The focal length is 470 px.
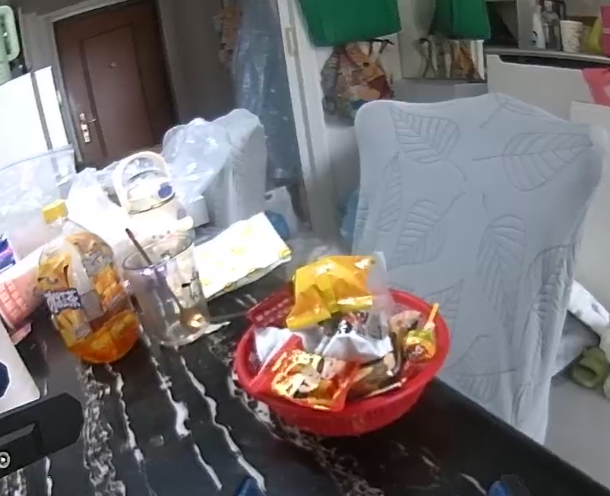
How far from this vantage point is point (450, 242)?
66.4 centimetres

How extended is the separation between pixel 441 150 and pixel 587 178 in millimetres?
256

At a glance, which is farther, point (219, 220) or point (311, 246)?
point (311, 246)

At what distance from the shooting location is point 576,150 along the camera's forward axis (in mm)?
488

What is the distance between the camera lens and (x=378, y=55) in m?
2.14

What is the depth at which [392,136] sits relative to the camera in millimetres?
755

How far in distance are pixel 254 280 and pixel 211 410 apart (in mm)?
242

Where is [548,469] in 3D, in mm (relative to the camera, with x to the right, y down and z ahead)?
(175, 155, 277)

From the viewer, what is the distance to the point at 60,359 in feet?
1.85

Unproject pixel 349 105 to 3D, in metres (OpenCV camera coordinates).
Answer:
(0.188, -0.673, 2.121)

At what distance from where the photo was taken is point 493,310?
23.41 inches

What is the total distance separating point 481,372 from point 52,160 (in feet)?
2.65

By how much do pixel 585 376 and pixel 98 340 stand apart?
1399 mm

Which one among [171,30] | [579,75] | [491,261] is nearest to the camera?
[491,261]

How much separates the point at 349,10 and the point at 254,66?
1.861 feet

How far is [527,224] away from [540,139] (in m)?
0.12

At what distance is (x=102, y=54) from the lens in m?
3.51

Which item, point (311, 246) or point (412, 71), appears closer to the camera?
point (311, 246)

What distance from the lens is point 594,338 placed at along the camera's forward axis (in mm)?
1318

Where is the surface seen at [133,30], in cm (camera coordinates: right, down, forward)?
(-150.3, -194.1, 356.6)

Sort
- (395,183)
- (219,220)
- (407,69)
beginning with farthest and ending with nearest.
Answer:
(407,69) → (219,220) → (395,183)

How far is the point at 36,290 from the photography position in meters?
0.69

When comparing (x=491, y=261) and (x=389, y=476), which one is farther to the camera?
(x=491, y=261)
